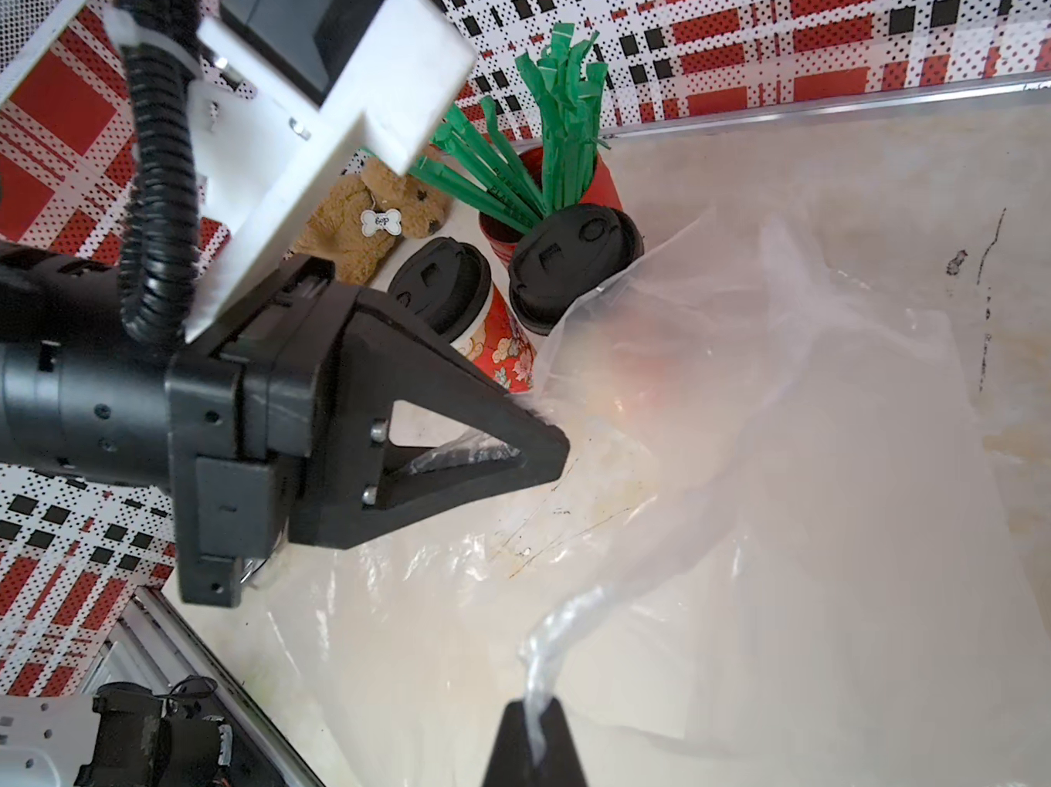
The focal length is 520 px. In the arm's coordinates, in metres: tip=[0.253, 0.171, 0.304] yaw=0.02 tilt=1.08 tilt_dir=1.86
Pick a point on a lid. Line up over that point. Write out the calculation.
Lid: pixel (440, 282)
Going straight down, the gripper lands at: (736, 774)
Gap right in the image ≈ -0.120 m
Gap up in the image ≈ 0.274 m
Image right, in the arm's axes = (cos(yaw), sin(yaw)) = (cos(0.02), sin(0.02)) = (1.000, 0.020)
Image up, in the arm's axes = (-sin(yaw), cos(yaw)) = (-0.020, 1.000)
Move = gap right × image right + gap up × image up = -0.120 × (1.000, 0.020) + 0.274 × (-0.020, 1.000) = (-0.125, 0.272) m
Target = tip + move = (0.253, 0.171) + (-0.125, 0.272) = (0.128, 0.443) m
Length of the move = √((-0.125)² + 0.272²) = 0.299 m
Lined up already (within 0.02 m)? 0.299 ≥ 0.02, so no
